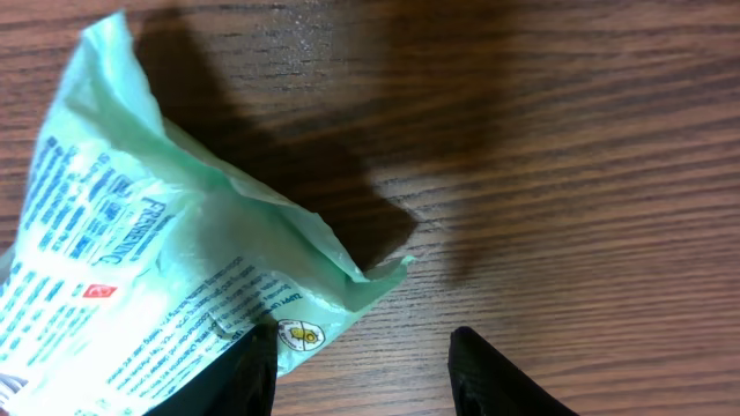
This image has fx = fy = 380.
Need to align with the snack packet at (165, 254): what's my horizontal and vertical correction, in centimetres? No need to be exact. 4 centimeters to the left / 3 centimeters up
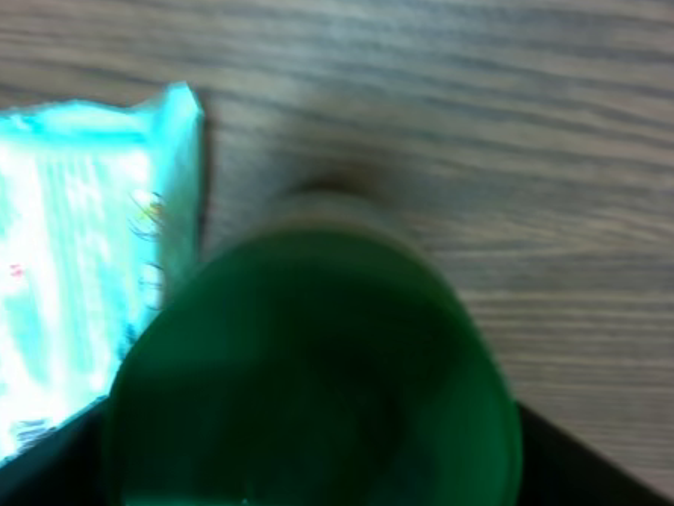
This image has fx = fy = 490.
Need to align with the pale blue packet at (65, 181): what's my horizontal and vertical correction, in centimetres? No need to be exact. 7 centimeters to the left / 3 centimeters up
